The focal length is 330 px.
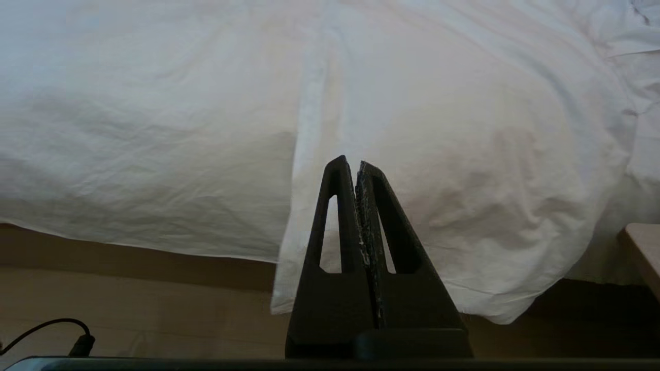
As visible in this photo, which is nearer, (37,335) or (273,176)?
(273,176)

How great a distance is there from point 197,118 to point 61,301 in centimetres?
74.5

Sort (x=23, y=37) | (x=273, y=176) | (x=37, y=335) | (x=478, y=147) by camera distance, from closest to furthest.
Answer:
(x=478, y=147) < (x=273, y=176) < (x=23, y=37) < (x=37, y=335)

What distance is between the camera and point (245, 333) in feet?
2.594

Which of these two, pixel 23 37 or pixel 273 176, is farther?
pixel 23 37

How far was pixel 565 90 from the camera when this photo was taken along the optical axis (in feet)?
1.163

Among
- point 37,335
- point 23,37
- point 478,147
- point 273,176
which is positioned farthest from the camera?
point 37,335

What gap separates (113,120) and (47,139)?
88mm

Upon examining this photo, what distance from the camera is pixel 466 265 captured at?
397mm

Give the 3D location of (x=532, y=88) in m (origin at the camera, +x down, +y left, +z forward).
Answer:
(-0.107, -0.216, 0.354)

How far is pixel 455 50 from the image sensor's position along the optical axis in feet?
1.231

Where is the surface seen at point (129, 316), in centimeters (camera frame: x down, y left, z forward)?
(31.0, 49.0, 80.4)

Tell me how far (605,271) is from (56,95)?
0.730 metres

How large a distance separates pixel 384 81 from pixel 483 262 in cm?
23.9

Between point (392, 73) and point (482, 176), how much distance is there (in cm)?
14.8

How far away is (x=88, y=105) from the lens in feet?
1.310

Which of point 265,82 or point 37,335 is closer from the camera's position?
point 265,82

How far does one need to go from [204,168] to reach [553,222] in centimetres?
40.8

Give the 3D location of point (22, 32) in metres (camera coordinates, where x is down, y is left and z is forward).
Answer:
(-0.226, 0.442, 0.476)

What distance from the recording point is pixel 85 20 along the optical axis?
50.8cm

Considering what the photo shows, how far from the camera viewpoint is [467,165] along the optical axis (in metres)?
0.342

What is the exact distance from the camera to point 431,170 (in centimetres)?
34.1

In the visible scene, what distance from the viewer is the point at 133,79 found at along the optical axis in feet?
1.337
